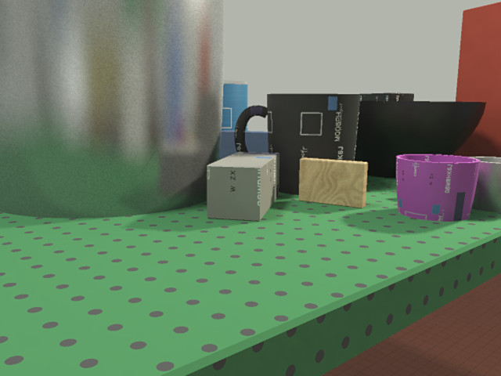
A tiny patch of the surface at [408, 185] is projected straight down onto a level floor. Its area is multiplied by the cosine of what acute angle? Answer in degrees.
85
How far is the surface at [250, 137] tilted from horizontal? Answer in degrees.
90
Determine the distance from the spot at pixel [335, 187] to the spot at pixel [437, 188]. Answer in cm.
7.8
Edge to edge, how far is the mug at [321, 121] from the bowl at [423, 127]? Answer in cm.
1.5
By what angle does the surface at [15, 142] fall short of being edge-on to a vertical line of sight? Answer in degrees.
3
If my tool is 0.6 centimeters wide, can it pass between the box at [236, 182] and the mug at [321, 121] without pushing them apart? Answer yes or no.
Yes.
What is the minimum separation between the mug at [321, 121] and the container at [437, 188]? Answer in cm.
6.0
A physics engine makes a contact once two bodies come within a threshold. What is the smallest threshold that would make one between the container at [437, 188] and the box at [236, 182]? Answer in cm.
9.2
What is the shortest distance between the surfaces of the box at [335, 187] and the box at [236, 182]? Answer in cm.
1.9
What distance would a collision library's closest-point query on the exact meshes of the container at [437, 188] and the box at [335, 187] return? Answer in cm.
2.1
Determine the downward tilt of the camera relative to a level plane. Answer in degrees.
10
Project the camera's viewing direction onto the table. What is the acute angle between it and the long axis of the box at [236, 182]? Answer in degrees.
11
